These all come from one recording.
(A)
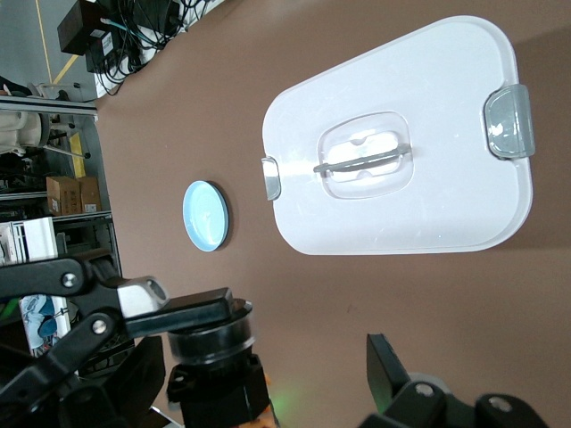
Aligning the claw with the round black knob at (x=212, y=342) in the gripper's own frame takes 4.1 centimeters to the left and 3.9 centimeters down.
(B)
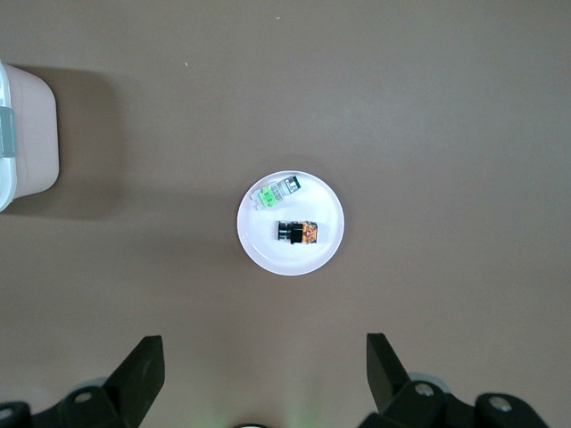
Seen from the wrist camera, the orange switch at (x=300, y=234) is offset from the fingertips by 3.6 centimeters to the right.
